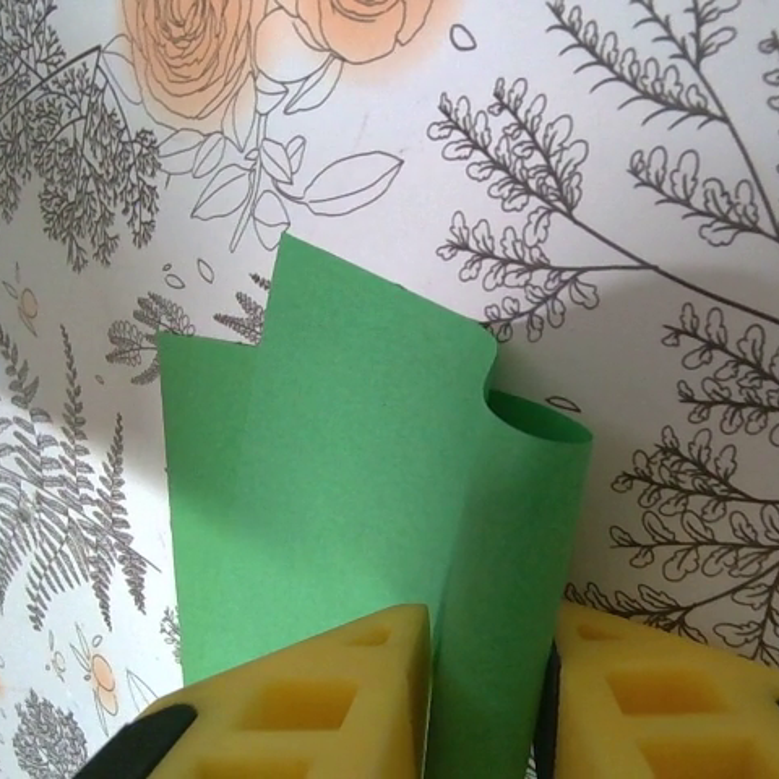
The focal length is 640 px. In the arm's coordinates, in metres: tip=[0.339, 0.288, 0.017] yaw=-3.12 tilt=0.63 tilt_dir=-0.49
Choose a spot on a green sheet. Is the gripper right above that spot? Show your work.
Green sheet: pixel (351, 482)
Spot straight below the gripper: (485, 630)
Offset right in the image ≈ -0.028 m
Offset up in the image ≈ 0.019 m
Image right, in the arm's axes = (cos(yaw), sin(yaw)) = (cos(-3.12), sin(-3.12)) = (-1.000, -0.022)
Image up, in the arm's axes = (-sin(yaw), cos(yaw)) = (0.022, -1.000)
Move = offset right * image right + offset up * image up = -0.028 * (-1.000, -0.022) + 0.019 * (0.022, -1.000) = (0.028, -0.018) m
Target = tip + move = (0.339, 0.288) + (0.028, -0.018) = (0.367, 0.270) m
Length of the move = sqrt(0.028^2 + (-0.018)^2) = 0.033 m
Lined up (within 0.02 m)? 0.033 >= 0.02, so no
